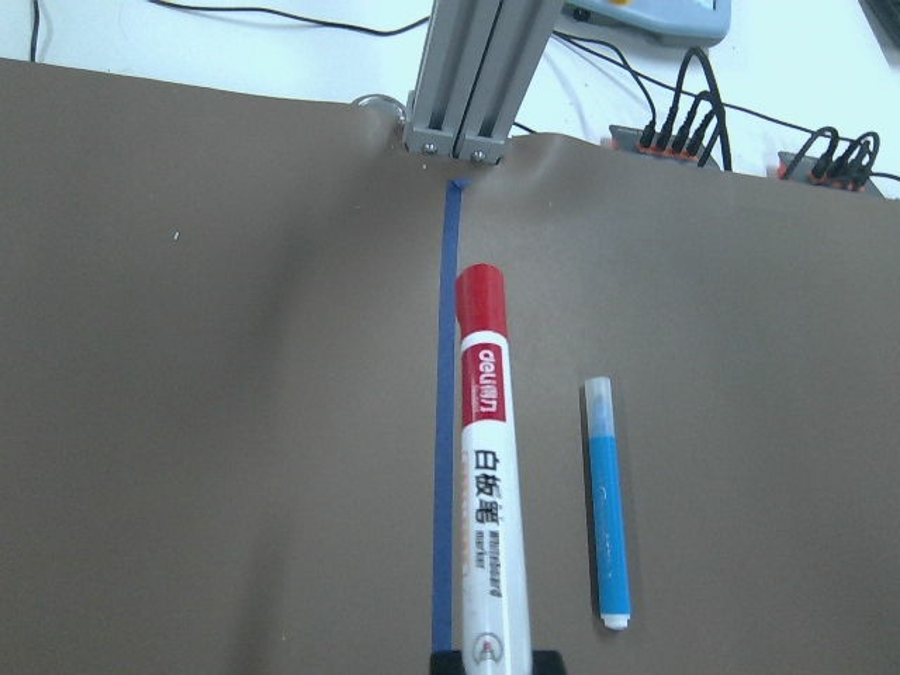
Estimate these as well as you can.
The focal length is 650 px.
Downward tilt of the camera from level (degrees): 64 degrees
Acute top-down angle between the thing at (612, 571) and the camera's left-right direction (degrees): 89 degrees
